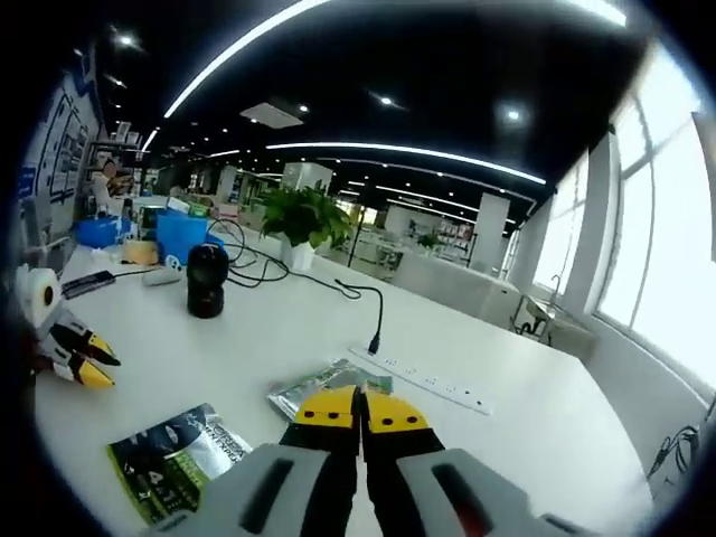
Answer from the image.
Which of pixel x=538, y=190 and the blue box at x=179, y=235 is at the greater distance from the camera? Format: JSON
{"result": "pixel x=538, y=190"}

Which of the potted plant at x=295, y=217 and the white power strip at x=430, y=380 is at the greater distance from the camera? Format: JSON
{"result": "potted plant"}

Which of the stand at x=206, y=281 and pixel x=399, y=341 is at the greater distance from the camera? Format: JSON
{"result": "pixel x=399, y=341"}

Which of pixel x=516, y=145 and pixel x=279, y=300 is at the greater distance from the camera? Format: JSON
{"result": "pixel x=516, y=145"}

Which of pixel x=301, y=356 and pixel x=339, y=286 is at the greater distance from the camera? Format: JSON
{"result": "pixel x=339, y=286"}

